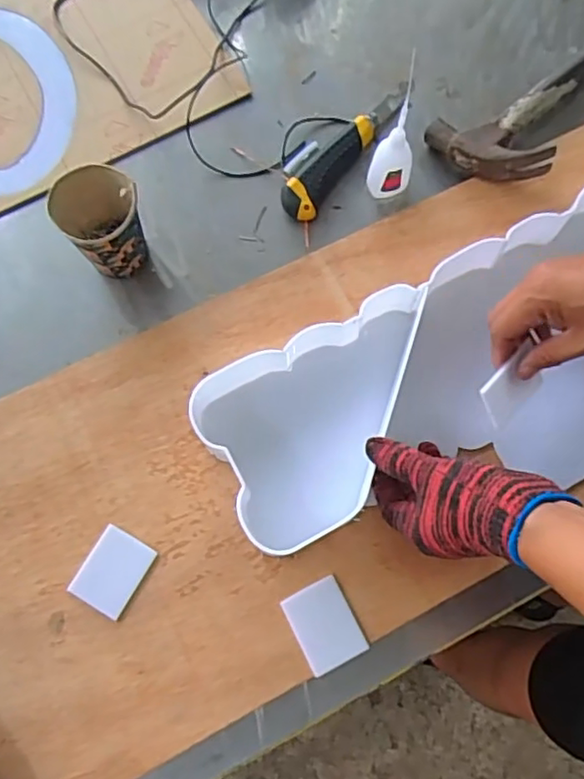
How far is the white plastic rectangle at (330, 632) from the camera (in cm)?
50.2
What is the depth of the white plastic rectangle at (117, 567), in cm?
51.5
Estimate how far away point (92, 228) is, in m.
0.543
